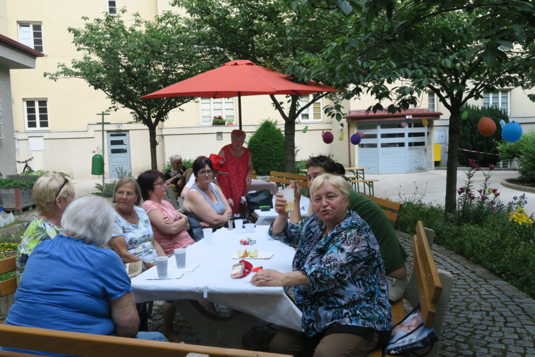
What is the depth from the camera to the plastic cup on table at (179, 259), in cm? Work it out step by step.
Edge pixels: (180, 248), (180, 268)
True size across the line of sight ≈ 13.6 cm
Apparent size = 268 − 248 = 20 px
Focal length ≈ 440 px
Distance = focal length × true size / apparent size = 440 × 13.6 / 20 = 299.2 cm
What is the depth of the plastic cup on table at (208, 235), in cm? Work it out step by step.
Edge pixels: (207, 227), (207, 243)
True size across the line of sight ≈ 13.4 cm
Apparent size = 243 − 227 = 16 px
Distance = focal length × true size / apparent size = 440 × 13.4 / 16 = 368.5 cm
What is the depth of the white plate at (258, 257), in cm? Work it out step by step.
Edge pixels: (231, 256), (273, 255)
True size across the line of sight ≈ 29.3 cm
Apparent size = √((273 − 231)² + (256 − 255)²) = 42 px
Distance = focal length × true size / apparent size = 440 × 29.3 / 42 = 307.0 cm
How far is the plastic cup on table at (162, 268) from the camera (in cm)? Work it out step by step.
Edge pixels: (161, 256), (161, 278)
True size across the line of sight ≈ 13.8 cm
Apparent size = 278 − 256 = 22 px
Distance = focal length × true size / apparent size = 440 × 13.8 / 22 = 276.0 cm
